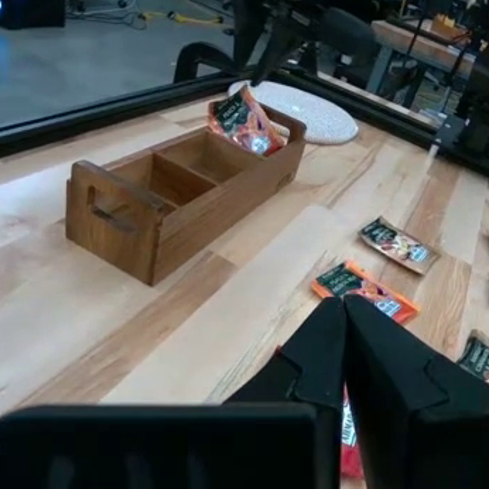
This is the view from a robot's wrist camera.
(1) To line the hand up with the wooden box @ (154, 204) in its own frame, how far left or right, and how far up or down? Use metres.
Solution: It's 0.103 m to the left and 0.021 m down in the gripper's frame.
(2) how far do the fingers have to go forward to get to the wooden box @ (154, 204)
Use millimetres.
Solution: 177 mm along the approach axis.
